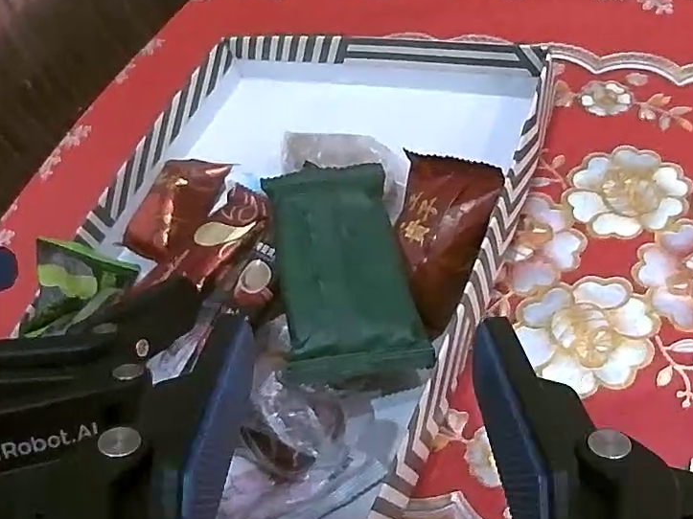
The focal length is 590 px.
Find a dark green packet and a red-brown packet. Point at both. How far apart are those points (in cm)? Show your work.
Dark green packet: at (354, 320), depth ~ 20.7 cm
Red-brown packet: at (450, 194), depth ~ 23.8 cm
Offset across the image ~ 5.9 cm
Depth offset = 23.8 - 20.7 = 3.1 cm
Distance = sqrt(offset across the image**2 + depth offset**2) = sqrt(5.9**2 + 3.1**2) = 6.7 cm
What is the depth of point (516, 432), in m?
0.09
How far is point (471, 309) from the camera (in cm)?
22.4
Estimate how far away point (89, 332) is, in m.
0.14
